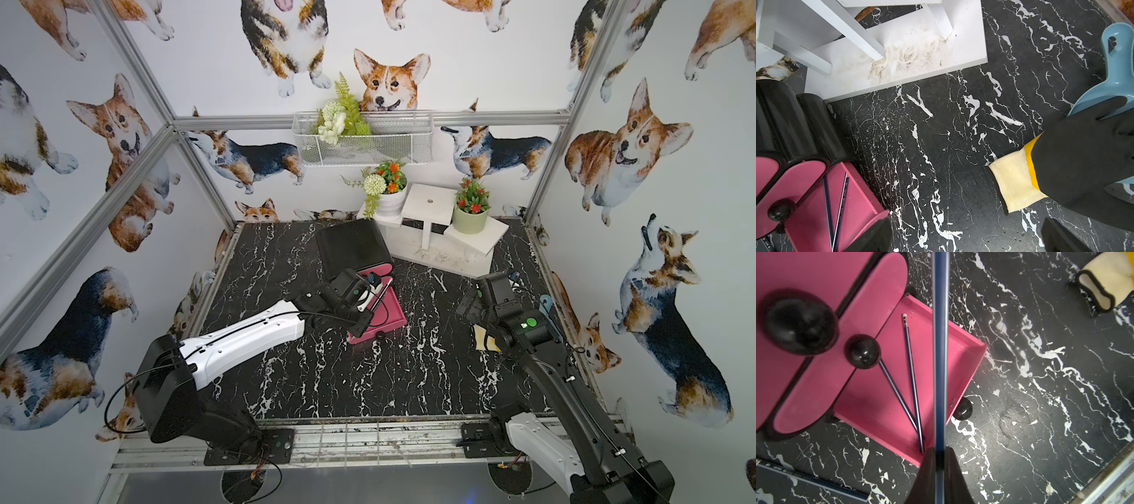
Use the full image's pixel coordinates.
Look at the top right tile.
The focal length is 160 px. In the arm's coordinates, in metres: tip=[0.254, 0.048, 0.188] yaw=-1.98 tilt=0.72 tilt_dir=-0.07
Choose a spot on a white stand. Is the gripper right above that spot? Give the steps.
White stand: pixel (905, 50)
Spot straight below the gripper: (997, 193)
Offset right in the image ≈ -0.187 m
Offset up in the image ≈ 0.266 m
Image right, in the arm's axes = (cos(yaw), sin(yaw)) = (cos(-1.98), sin(-1.98)) = (-0.398, -0.917)
Image up, in the arm's axes = (-sin(yaw), cos(yaw)) = (0.917, -0.398)
Move = offset right × image right + offset up × image up = -0.187 × (-0.398, -0.917) + 0.266 × (0.917, -0.398) = (0.318, 0.066) m
Target = tip + move = (0.254, 0.048) + (0.318, 0.066) = (0.572, 0.114) m
Length of the move = √(0.318² + 0.066²) = 0.325 m
Lined up (within 0.02 m)? 0.325 ≥ 0.02, so no
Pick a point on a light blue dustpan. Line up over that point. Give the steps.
Light blue dustpan: pixel (1123, 88)
Spot straight below the gripper: (997, 193)
Offset right in the image ≈ 0.178 m
Offset up in the image ≈ 0.138 m
Image right, in the arm's axes = (cos(yaw), sin(yaw)) = (cos(-1.98), sin(-1.98)) = (-0.398, -0.917)
Image up, in the arm's axes = (-sin(yaw), cos(yaw)) = (0.917, -0.398)
Move = offset right × image right + offset up × image up = 0.178 × (-0.398, -0.917) + 0.138 × (0.917, -0.398) = (0.056, -0.218) m
Target = tip + move = (0.254, 0.048) + (0.056, -0.218) = (0.310, -0.170) m
Length of the move = √(0.056² + (-0.218)²) = 0.225 m
Lined up before the move (within 0.02 m)? 0.225 ≥ 0.02, so no
